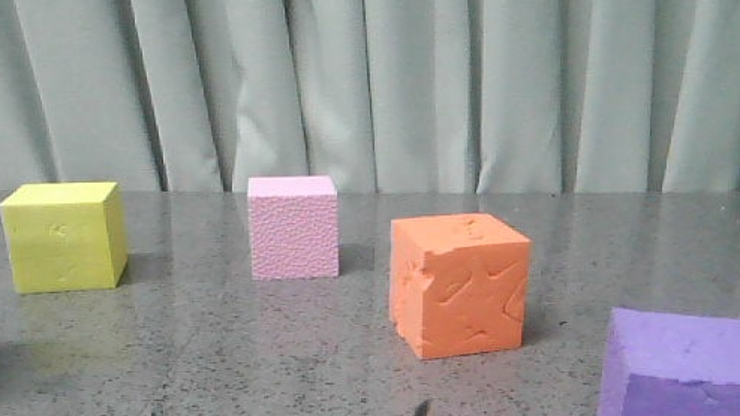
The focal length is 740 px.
I'd like to know the width of the orange cube. (in cm) Format: JSON -> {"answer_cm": 8.0}
